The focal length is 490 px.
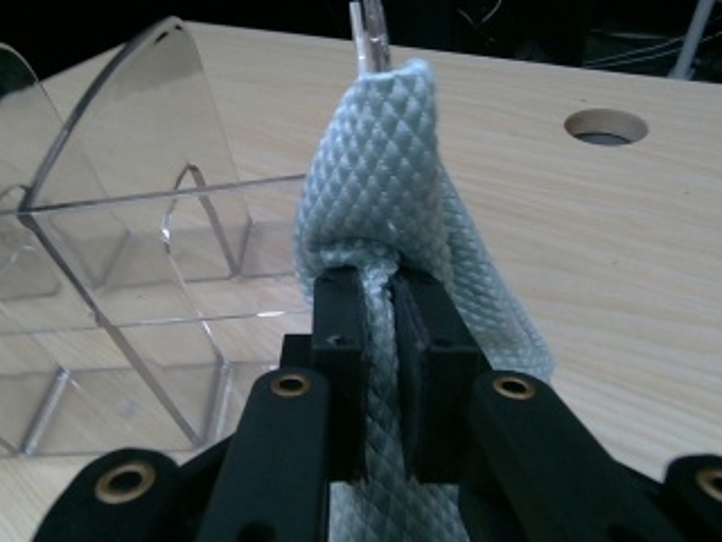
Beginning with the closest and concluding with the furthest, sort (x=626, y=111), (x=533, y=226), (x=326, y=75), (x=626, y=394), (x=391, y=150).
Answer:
(x=391, y=150), (x=626, y=394), (x=533, y=226), (x=626, y=111), (x=326, y=75)

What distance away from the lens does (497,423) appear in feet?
0.203

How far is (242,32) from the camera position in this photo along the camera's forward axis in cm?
56.9

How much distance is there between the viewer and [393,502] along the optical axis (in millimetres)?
83

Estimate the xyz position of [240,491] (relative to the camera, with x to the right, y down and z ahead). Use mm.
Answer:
(-13, 23, 50)

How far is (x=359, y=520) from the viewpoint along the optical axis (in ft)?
0.268

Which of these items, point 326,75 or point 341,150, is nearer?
point 341,150

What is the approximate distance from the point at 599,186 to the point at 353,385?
26.2 centimetres

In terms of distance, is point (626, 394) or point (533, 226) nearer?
point (626, 394)

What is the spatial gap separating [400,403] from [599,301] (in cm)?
17.5

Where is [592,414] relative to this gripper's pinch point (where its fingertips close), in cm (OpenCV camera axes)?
(8.6, 4.7, 7.7)

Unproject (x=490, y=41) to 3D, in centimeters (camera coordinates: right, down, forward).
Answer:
(45.1, -80.4, 175.3)

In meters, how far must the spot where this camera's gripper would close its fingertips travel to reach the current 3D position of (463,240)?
0.035

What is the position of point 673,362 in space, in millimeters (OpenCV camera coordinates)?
(123, 36, 203)

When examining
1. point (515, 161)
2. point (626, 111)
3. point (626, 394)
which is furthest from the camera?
point (626, 111)

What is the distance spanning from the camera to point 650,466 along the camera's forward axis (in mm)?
175

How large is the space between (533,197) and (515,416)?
0.805 ft

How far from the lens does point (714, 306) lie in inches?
8.72

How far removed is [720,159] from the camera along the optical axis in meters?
0.296

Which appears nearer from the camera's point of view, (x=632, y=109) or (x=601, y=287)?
(x=601, y=287)

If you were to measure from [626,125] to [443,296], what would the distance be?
30.6 centimetres

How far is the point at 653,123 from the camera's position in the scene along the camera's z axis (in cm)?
33.0

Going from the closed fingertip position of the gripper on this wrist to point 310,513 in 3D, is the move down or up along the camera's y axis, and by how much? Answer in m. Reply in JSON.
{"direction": "down", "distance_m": 0.018}

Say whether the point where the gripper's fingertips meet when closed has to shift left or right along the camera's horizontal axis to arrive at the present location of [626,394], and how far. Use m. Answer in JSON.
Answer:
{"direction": "right", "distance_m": 0.101}

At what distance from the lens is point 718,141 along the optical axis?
1.014 ft

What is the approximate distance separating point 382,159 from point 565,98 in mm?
325
